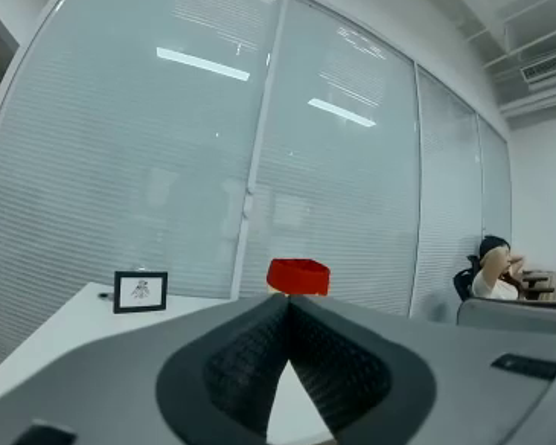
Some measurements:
Between pixel (430, 197) and the red container at (299, 276), which is at greater depth? Pixel (430, 197) is more distant.
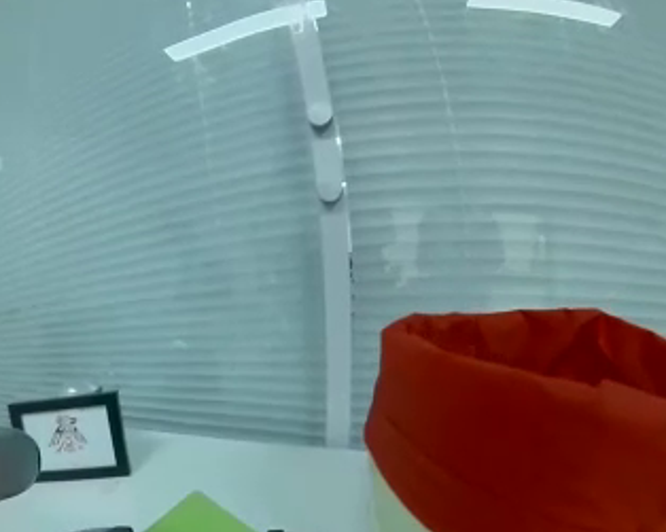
Between pixel (376, 242) and pixel (404, 401), which is at greater depth? Pixel (376, 242) is more distant.
